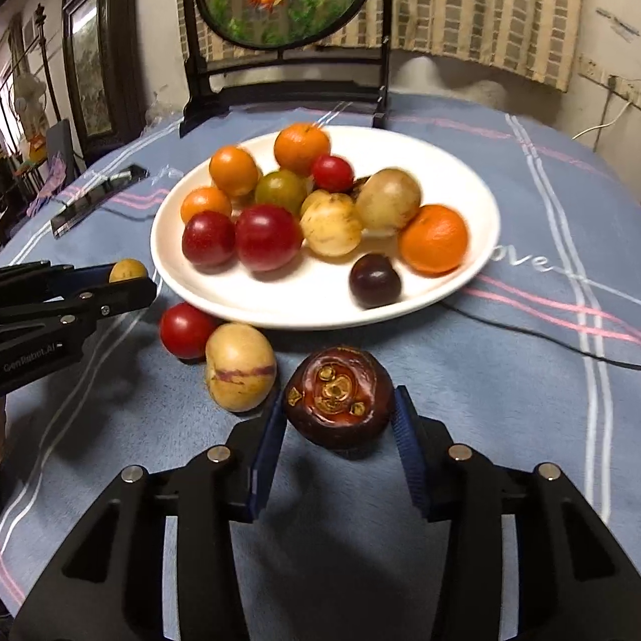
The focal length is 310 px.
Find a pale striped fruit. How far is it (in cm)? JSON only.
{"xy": [240, 366], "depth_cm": 11.9}
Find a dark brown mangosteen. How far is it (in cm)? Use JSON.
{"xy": [339, 396], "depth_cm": 10.6}
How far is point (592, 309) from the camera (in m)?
0.163
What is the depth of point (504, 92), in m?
0.708
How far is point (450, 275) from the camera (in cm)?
16.7
